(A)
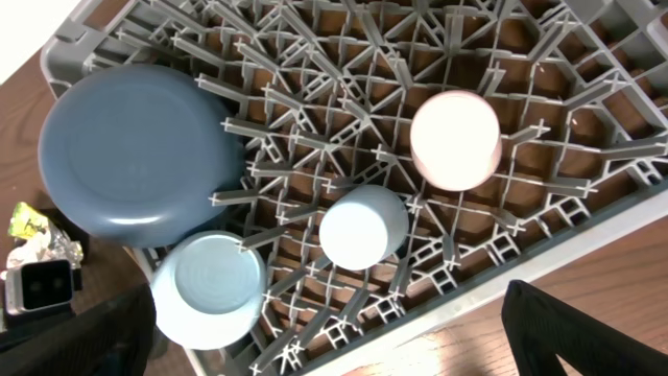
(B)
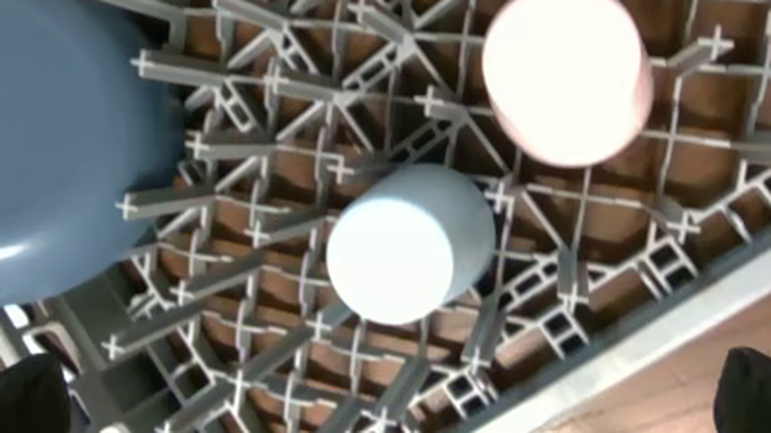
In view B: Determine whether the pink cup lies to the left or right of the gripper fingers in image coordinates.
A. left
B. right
B.

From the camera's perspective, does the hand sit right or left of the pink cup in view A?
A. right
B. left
B.

